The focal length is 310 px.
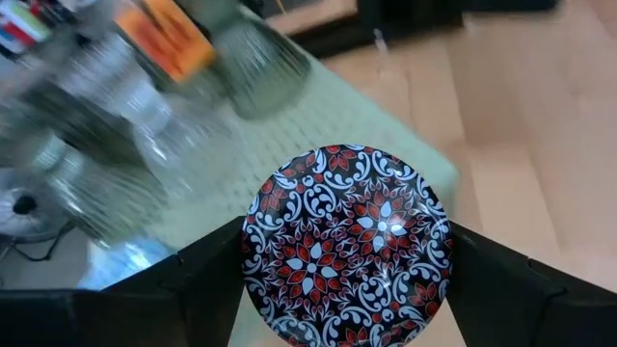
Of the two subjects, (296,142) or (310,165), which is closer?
(310,165)

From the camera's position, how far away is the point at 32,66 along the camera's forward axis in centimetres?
21.7

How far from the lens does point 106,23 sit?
0.658 feet

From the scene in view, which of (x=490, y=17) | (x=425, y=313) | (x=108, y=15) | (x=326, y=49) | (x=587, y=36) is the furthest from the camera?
(x=326, y=49)

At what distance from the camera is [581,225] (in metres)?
0.23

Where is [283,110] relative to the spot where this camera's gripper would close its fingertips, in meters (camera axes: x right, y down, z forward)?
(-0.029, -0.066, 0.109)

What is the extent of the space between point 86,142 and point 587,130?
38.7cm

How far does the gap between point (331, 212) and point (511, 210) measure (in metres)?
0.22

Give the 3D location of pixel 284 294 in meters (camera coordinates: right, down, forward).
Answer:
(-0.007, 0.033, 0.088)

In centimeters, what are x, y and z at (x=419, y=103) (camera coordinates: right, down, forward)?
(12.1, -8.2, 34.7)

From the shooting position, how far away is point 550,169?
0.25 metres

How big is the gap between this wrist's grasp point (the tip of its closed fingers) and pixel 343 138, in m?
0.08

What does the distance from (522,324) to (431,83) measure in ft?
1.10

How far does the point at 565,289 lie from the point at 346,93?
161 millimetres

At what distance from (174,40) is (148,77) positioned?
44 mm

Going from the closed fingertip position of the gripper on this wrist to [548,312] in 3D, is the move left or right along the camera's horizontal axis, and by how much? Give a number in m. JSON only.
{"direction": "right", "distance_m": 0.035}

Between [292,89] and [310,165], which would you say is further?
[292,89]

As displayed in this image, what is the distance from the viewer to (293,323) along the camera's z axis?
8.7 centimetres

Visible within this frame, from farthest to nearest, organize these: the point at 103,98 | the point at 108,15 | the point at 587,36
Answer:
the point at 587,36
the point at 108,15
the point at 103,98

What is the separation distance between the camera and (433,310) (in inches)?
3.41

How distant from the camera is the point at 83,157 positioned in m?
0.20

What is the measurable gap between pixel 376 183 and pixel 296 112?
0.13 meters

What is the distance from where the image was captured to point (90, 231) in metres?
0.22

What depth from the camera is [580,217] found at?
0.746 ft

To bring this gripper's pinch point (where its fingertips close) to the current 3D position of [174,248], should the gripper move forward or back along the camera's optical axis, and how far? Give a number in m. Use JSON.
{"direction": "forward", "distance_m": 0.083}

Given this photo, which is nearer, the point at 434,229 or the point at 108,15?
the point at 434,229

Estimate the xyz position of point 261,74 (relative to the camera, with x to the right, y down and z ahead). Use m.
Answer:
(-0.034, -0.070, 0.212)
